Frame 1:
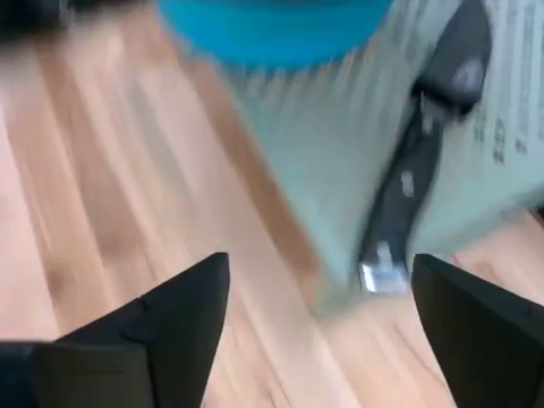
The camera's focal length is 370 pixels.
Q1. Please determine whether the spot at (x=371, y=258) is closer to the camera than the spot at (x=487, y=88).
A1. yes

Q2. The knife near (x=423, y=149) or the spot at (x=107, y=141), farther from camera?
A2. The spot at (x=107, y=141) lies farther out.

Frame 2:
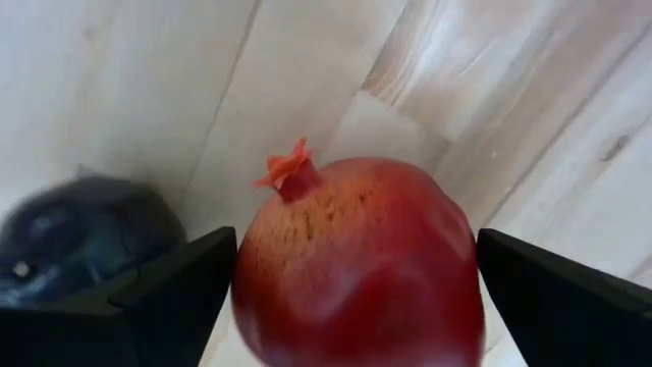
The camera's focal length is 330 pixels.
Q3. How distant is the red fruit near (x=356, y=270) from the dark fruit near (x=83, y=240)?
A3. 0.085 m

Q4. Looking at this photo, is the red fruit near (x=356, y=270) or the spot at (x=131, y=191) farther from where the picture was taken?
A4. The more distant is the spot at (x=131, y=191).

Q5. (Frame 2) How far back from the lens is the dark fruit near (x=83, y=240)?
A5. Depth: 0.101 m.

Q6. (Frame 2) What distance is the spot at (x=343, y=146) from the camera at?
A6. Its depth is about 0.128 m.

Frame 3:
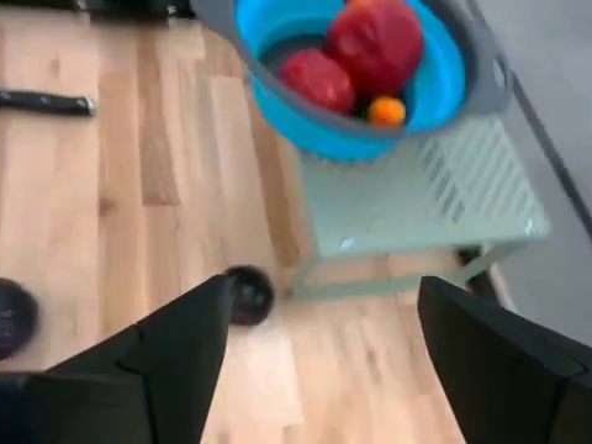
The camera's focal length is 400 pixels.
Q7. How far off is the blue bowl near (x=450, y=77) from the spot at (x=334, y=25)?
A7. About 0.097 m, straight-line.

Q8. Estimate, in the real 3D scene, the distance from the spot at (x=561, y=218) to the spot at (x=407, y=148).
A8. Around 1.532 m, point to point.

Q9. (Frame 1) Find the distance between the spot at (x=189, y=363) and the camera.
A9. Estimated at 0.077 m.

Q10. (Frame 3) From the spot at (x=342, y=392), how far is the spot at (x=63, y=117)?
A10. Approximately 0.417 m.

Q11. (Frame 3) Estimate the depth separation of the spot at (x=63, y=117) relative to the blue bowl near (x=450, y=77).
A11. 0.136 m farther.

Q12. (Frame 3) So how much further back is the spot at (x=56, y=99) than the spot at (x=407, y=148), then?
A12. By about 0.077 m.

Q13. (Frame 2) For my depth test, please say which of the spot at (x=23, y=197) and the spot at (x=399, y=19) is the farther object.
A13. That's the spot at (x=23, y=197).

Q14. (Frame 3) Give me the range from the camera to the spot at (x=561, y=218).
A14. Its depth is about 1.569 m.

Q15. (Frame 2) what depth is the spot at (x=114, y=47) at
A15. The spot at (x=114, y=47) sits about 0.114 m away.

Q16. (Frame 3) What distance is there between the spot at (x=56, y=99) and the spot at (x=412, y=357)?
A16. 0.473 m

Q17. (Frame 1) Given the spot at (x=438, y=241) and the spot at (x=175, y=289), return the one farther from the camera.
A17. The spot at (x=438, y=241), by depth.

